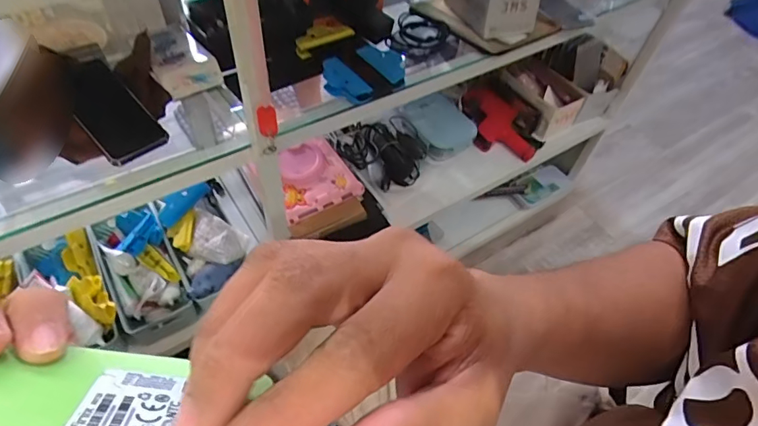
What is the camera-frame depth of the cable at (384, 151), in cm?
102.5
